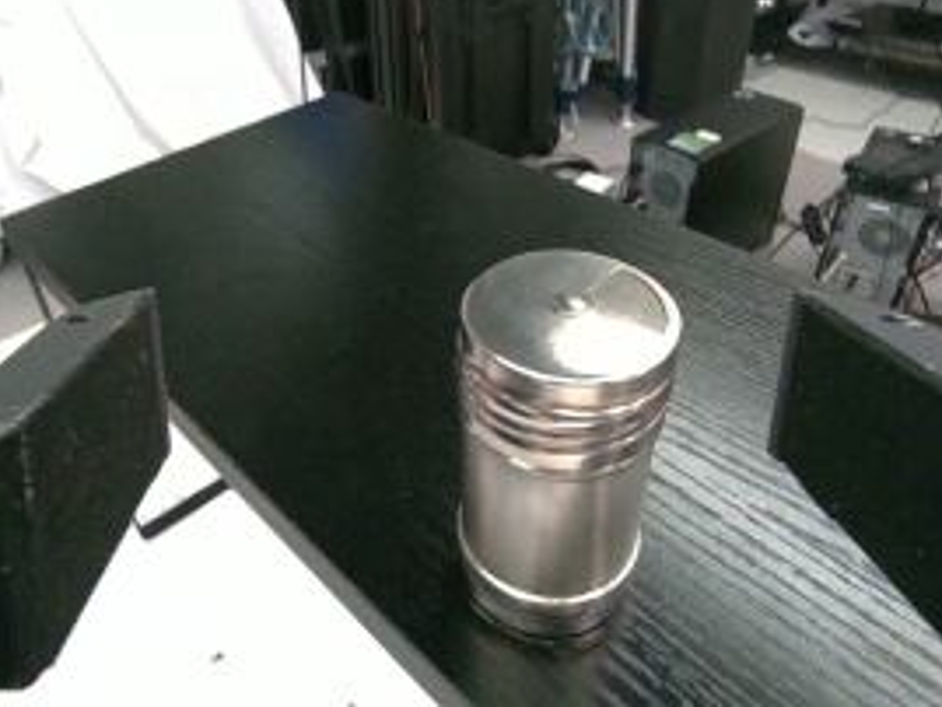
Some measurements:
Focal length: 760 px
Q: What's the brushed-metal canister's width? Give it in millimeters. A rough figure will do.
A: approximately 35 mm
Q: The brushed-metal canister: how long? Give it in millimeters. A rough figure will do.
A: approximately 88 mm
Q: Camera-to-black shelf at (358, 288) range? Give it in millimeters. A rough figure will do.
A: approximately 286 mm
